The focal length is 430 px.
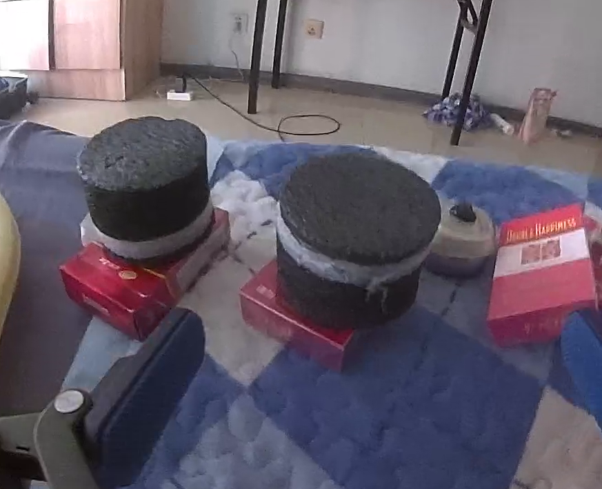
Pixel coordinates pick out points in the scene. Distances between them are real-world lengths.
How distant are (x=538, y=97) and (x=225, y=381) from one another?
1.859 meters

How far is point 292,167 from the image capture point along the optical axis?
306 millimetres

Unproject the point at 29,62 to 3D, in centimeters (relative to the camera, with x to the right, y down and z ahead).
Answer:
(-125.8, -73.1, 148.1)

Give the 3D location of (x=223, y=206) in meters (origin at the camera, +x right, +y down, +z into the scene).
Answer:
(-0.051, -0.024, 0.273)

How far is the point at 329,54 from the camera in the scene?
180.4 cm

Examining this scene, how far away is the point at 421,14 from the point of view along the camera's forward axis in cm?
163.7

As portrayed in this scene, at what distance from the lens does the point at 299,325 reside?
18.6 centimetres

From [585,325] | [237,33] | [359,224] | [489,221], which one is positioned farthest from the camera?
[237,33]

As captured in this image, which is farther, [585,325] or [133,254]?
[133,254]

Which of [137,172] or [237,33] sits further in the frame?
[237,33]

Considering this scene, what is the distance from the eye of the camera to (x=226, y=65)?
1873 millimetres

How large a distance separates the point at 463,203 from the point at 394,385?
118mm

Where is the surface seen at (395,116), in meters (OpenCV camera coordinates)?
(0.394, -0.540, 1.710)

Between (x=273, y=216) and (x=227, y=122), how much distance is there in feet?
4.402

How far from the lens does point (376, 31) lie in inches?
67.48

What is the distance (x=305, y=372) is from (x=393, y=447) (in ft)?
0.173

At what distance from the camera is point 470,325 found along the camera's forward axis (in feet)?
0.701

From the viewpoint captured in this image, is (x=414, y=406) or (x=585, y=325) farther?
(x=414, y=406)

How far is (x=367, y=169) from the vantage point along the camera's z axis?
0.613 ft

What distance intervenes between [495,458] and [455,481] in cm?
2.2

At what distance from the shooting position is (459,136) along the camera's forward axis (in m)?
1.526

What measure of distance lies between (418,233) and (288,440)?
103 millimetres

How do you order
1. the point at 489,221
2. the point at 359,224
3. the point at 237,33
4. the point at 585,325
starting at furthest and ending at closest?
1. the point at 237,33
2. the point at 489,221
3. the point at 359,224
4. the point at 585,325
